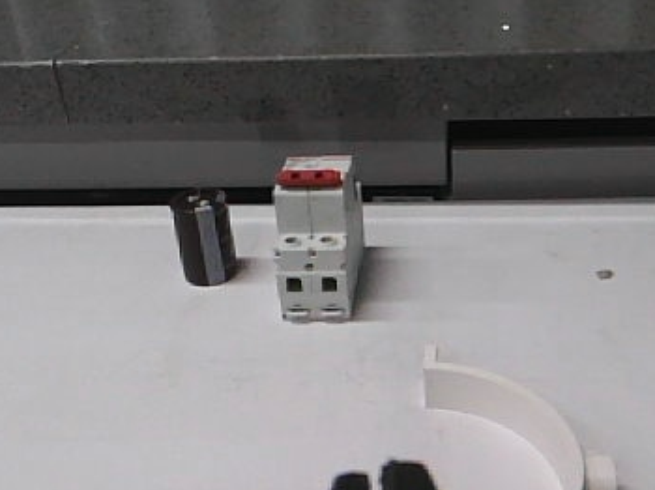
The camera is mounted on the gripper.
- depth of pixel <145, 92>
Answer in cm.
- roughly 55.4 centimetres
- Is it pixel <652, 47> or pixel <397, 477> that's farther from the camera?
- pixel <652, 47>
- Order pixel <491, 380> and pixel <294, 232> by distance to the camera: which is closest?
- pixel <491, 380>
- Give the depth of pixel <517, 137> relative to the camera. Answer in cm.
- roughly 56.6 centimetres
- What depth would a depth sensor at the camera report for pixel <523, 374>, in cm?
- roughly 41.3 centimetres
